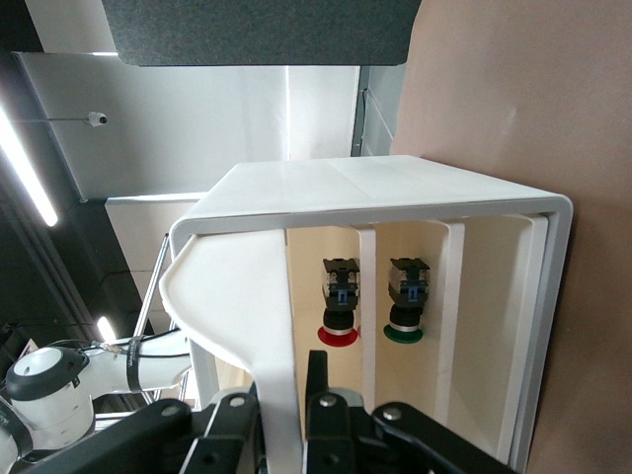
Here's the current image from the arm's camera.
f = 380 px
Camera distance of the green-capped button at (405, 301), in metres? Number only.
0.360
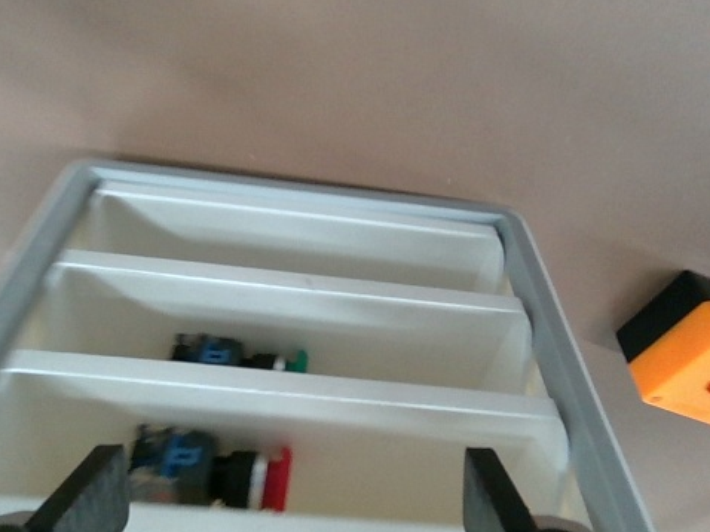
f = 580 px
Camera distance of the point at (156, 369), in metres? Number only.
0.252
